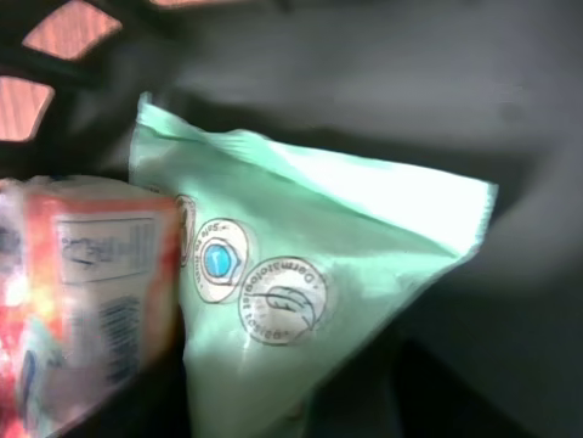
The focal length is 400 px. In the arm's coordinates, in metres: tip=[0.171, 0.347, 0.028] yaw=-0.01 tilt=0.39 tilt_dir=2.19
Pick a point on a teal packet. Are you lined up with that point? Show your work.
Teal packet: at (326, 231)
Spot straight below the gripper: (294, 359)
Error right in the image: about 0.010 m
Error up in the image: about 0.034 m
Image right, in the arm's axes = (cos(yaw), sin(yaw)) = (cos(-0.01), sin(-0.01)) = (1.000, -0.010)
Image up, in the arm's axes = (-sin(yaw), cos(yaw)) = (0.010, 1.000)
Move = error right * image right + error up * image up = 0.010 * (1.000, -0.010) + 0.034 * (0.010, 1.000) = (0.010, 0.034) m
Goal = tip + move = (0.171, 0.347) + (0.010, 0.034) = (0.181, 0.381) m
Distance to move = sqrt(0.010^2 + 0.034^2) = 0.035 m
Lined up (within 0.02 m)? 0.035 >= 0.02, so no
